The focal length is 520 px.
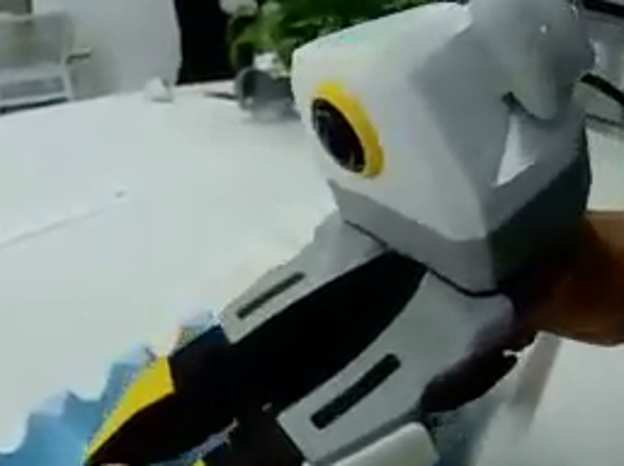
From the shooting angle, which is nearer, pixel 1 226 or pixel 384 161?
pixel 384 161

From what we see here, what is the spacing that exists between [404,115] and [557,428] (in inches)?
9.97

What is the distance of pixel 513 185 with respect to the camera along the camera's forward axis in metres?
0.117

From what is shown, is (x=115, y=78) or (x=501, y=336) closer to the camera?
(x=501, y=336)

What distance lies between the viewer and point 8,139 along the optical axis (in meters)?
0.728

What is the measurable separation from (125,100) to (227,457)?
110.4 cm

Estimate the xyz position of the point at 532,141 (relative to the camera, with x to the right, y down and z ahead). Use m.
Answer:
(0.056, -0.023, 0.119)

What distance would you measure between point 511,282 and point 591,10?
6.717m

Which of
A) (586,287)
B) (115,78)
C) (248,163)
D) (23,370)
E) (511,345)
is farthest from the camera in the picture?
(115,78)

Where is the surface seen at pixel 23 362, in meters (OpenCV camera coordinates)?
(-0.171, 0.078, 0.267)

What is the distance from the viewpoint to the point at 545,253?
13.5cm

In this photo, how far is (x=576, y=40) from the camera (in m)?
0.109

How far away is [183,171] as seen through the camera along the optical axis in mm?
634

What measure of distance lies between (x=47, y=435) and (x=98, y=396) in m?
0.033

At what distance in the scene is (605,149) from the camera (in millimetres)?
1322

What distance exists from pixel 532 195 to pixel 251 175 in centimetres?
54.3

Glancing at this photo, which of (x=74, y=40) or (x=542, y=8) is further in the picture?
(x=74, y=40)

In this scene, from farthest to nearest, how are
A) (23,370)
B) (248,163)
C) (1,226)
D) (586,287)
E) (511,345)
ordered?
(248,163)
(1,226)
(23,370)
(586,287)
(511,345)

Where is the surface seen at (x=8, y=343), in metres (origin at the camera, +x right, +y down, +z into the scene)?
(-0.190, 0.069, 0.280)

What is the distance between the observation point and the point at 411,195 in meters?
0.129

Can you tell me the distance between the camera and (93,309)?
331mm

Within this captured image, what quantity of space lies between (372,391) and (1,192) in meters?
0.544

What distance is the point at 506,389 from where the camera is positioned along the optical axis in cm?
30.8
